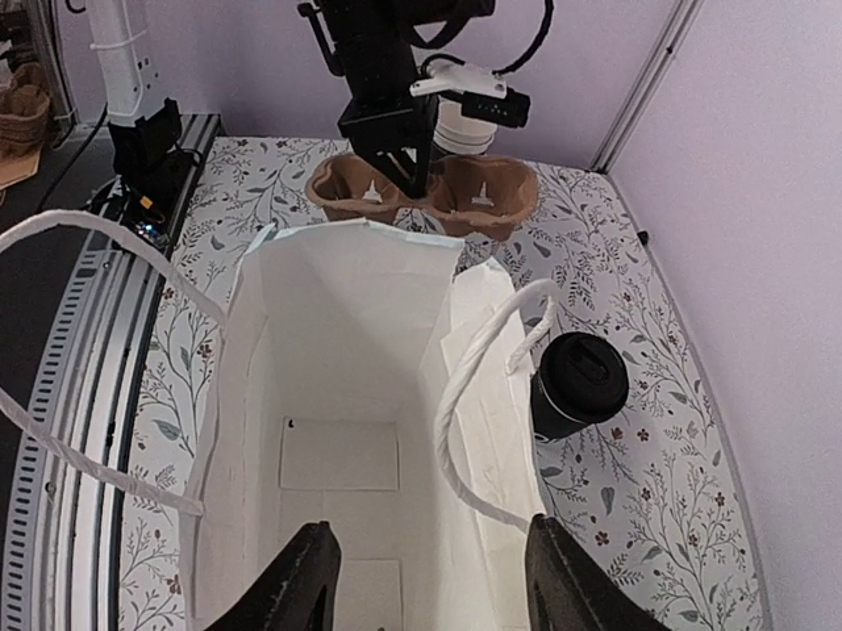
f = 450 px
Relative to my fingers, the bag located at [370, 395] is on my left.
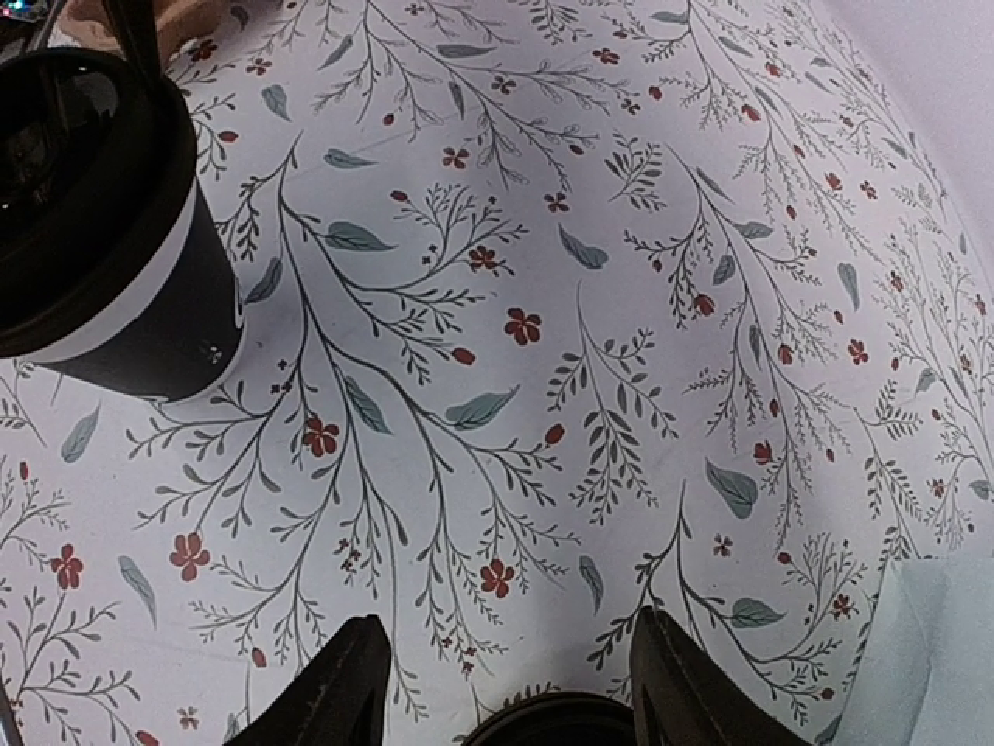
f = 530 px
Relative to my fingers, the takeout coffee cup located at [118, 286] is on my left.
